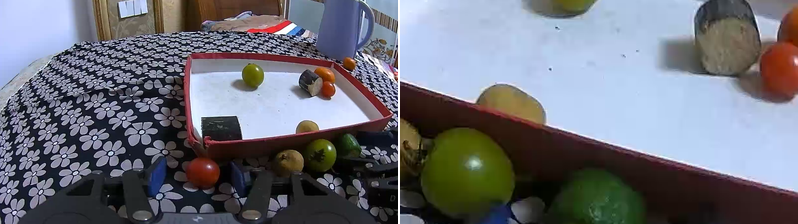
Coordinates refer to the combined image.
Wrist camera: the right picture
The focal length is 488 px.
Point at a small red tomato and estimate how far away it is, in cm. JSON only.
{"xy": [785, 68], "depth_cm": 22.9}
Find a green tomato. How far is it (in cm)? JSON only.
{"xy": [467, 173], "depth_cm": 15.9}
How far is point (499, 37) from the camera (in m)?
0.271
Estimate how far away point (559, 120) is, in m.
0.218
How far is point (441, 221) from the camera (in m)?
0.164
